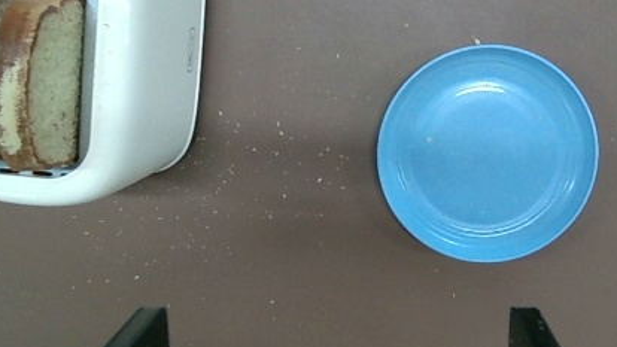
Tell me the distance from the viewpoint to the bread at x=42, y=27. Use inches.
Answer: 12.6
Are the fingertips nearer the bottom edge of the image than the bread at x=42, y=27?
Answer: yes
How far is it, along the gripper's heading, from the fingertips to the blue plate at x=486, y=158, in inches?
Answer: 14.6
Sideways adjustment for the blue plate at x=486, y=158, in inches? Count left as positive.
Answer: -4.3
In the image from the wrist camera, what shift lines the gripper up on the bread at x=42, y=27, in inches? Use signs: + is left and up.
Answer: (7.0, 3.5)
